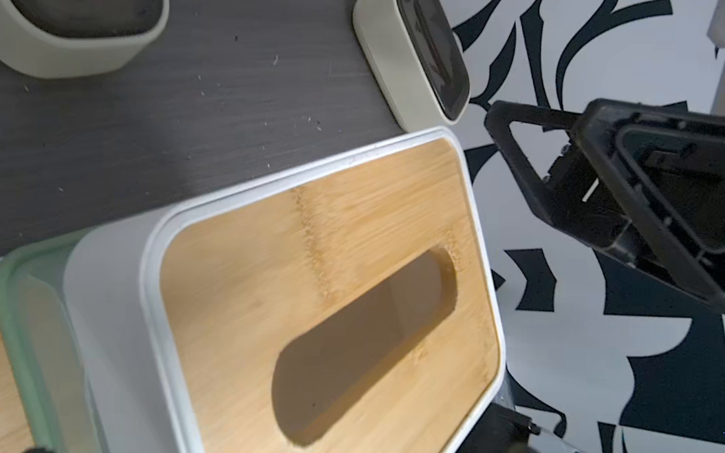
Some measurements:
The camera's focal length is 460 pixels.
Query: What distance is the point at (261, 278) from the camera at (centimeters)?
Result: Estimated at 13.1 centimeters.
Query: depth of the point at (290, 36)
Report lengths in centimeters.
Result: Roughly 51.7 centimeters from the viewpoint.
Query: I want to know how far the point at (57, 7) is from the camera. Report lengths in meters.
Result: Around 0.246 meters.
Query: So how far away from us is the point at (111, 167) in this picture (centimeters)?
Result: I'd estimate 33.3 centimeters.
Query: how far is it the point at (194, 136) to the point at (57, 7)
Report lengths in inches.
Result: Somewhere around 6.4 inches.
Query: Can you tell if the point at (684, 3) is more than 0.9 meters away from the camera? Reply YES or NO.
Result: NO
